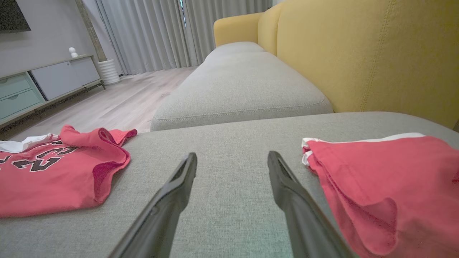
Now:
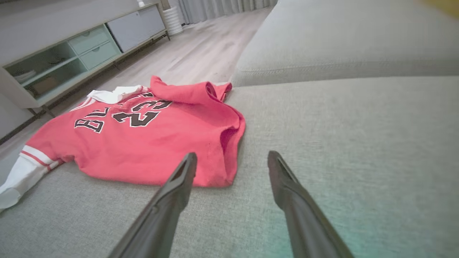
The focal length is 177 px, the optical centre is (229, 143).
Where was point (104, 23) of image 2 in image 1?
[28, 71]
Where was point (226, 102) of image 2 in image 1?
[125, 144]
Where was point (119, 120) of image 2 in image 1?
[20, 166]
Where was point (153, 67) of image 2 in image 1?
[83, 115]
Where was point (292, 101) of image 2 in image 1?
[174, 141]
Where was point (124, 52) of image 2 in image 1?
[48, 100]
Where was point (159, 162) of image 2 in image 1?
[46, 197]
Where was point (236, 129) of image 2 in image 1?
[121, 163]
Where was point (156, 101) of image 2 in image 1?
[63, 148]
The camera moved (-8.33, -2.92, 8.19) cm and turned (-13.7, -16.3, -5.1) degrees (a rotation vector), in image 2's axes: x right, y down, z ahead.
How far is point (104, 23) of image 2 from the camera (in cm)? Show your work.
Same point in image 1: (28, 71)
Lens distortion: too large to triangulate
Estimated depth ≈ 175.5 cm
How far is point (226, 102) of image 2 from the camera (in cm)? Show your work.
Same point in image 1: (125, 144)
Lens distortion: small
Corrected for the turn = (125, 144) rotated by (13.7, 16.3, 5.1) degrees = (185, 97)
Disparity in x = 185 − 226 = -41 px
Pixels from centre = 185 − 229 = -44 px
Depth = (focal length × move right − pixels from centre × move ahead) ÷ disparity = (177 × (-8.33) − (-44) × 8.19) ÷ (-41) = (-1474.41 − (-360.36)) ÷ (-41) = -1114.05 ÷ (-41) = 27.2 cm
